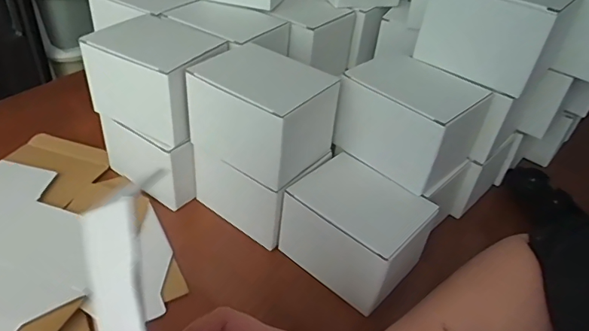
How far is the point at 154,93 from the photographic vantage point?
0.425m

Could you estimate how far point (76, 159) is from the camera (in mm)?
535

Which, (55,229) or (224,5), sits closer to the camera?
(55,229)

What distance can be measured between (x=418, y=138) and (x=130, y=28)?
12.75 inches

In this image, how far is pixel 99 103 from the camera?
0.477 metres

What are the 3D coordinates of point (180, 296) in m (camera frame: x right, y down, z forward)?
(-0.104, 0.119, 0.412)

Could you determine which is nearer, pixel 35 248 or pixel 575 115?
pixel 35 248

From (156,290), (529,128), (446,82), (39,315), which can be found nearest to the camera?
(39,315)

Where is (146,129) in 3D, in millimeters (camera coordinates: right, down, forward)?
(-149, -37, 457)

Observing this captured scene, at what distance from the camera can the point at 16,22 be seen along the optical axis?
1.144 metres

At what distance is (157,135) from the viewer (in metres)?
0.453

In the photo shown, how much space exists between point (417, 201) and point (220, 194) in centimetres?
20.1

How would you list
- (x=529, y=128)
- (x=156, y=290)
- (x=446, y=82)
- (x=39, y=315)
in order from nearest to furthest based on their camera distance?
(x=39, y=315)
(x=156, y=290)
(x=446, y=82)
(x=529, y=128)

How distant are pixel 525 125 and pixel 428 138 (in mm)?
191

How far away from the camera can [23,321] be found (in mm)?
360

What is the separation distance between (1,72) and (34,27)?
144 millimetres

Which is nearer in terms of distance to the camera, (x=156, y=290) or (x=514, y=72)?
(x=156, y=290)

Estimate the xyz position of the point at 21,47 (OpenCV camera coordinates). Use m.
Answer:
(-0.707, -0.305, 1.175)

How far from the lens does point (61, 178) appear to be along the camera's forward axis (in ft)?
1.658

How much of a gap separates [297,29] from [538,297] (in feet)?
1.198

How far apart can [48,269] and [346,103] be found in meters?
0.312

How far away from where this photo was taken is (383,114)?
423 millimetres

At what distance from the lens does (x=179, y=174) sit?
0.473 m
